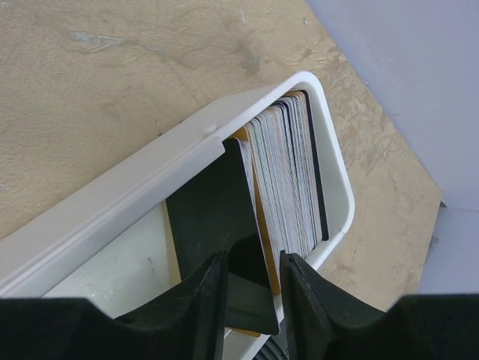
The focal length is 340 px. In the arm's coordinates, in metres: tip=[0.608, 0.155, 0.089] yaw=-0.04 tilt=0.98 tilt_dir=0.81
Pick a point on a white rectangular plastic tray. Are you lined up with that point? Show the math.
White rectangular plastic tray: at (34, 265)
Where the gripper would land, going straight down: (254, 264)
Gap right in the picture ≈ -0.079 m
Gap up in the picture ≈ 0.015 m
Picture right, in the arm's axes = (cos(yaw), sin(yaw)) = (cos(-0.04), sin(-0.04)) = (0.999, -0.040)
Picture up, in the arm's axes = (-sin(yaw), cos(yaw)) = (0.040, 0.999)
Move = gap right × picture right + gap up × picture up = -0.079 × (0.999, -0.040) + 0.015 × (0.040, 0.999) = (-0.078, 0.018) m
Target = tip + move = (0.608, 0.155) + (-0.078, 0.018) = (0.530, 0.173) m
Length of the move = √((-0.078)² + 0.018²) = 0.080 m
Lined up (within 0.02 m)? 0.080 ≥ 0.02, so no
